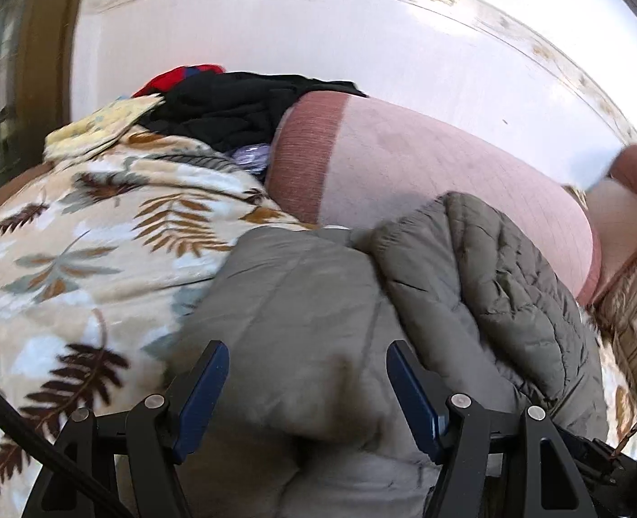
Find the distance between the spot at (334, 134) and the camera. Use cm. 41.7
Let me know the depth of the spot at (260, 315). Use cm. 17.8
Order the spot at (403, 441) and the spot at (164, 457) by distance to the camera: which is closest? spot at (164, 457)
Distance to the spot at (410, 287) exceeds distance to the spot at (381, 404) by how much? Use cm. 6.1
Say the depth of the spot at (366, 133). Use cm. 41.4
